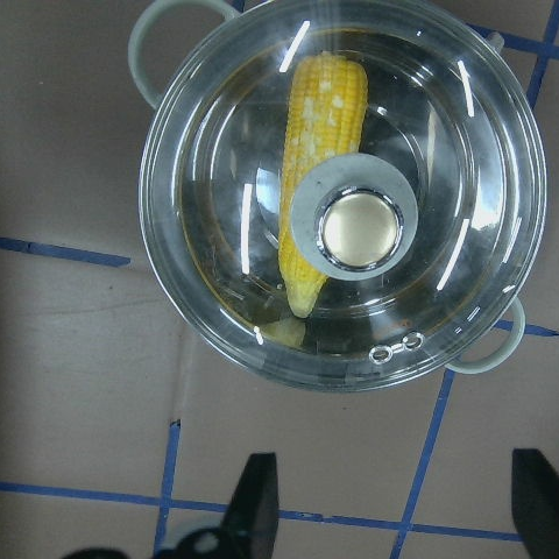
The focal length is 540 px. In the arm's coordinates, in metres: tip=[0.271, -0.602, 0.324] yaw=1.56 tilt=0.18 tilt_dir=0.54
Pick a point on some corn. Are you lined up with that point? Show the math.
Corn: at (331, 84)
Spot straight below the gripper: (332, 259)
Error right in the picture ≈ -0.002 m
Error up in the picture ≈ 0.133 m
Picture right, in the arm's axes = (cos(yaw), sin(yaw)) = (cos(1.56), sin(1.56)) = (0.011, 1.000)
Picture up, in the arm's axes = (-sin(yaw), cos(yaw)) = (-1.000, 0.011)
Move = error right × picture right + error up × picture up = -0.002 × (0.011, 1.000) + 0.133 × (-1.000, 0.011) = (-0.133, -0.001) m
Goal = tip + move = (0.271, -0.602) + (-0.133, -0.001) = (0.138, -0.603) m
Length of the move = √((-0.133)² + (-0.001)²) = 0.133 m
Lined up (within 0.02 m)? 0.133 ≥ 0.02, so no
